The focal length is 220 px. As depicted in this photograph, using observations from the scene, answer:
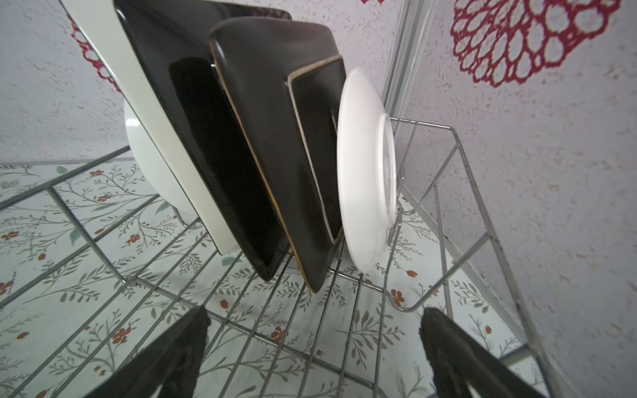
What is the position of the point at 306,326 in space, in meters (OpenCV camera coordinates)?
(-0.010, 0.119, 0.213)

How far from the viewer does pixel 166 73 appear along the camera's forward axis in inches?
5.02

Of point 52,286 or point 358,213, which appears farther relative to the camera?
point 52,286

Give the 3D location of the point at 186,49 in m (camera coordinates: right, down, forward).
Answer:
(-0.080, -0.083, 0.137)

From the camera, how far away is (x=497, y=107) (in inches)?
11.57

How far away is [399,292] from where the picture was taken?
248 mm

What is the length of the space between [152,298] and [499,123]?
1.480 feet

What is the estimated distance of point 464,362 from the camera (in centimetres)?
6.9

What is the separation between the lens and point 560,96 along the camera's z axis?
233mm

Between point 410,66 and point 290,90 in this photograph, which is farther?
point 410,66

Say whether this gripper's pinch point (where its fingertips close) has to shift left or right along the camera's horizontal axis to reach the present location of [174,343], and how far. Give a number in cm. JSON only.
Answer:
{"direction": "left", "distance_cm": 4.5}

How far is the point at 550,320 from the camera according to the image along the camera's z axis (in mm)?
254

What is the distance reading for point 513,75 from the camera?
0.895 feet

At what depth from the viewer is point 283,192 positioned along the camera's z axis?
151 millimetres

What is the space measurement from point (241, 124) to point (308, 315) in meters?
0.180

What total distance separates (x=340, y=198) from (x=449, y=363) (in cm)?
8.9

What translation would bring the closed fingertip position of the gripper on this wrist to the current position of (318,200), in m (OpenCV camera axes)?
(0.003, -0.046, 0.081)

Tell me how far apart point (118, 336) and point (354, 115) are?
26.4 cm

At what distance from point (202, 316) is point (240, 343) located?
135 millimetres

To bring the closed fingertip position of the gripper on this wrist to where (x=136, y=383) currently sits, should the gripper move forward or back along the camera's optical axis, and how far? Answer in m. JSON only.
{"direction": "back", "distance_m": 0.036}

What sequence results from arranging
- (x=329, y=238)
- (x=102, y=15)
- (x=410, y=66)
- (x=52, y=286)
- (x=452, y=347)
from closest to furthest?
1. (x=452, y=347)
2. (x=102, y=15)
3. (x=329, y=238)
4. (x=52, y=286)
5. (x=410, y=66)

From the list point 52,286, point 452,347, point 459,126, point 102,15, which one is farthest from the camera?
point 459,126

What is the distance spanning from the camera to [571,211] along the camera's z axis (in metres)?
0.231

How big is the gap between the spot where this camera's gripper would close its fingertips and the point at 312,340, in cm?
13.4

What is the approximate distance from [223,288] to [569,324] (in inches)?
14.63

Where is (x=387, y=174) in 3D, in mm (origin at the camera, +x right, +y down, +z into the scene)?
(57, -15, 178)

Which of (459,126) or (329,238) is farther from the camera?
(459,126)
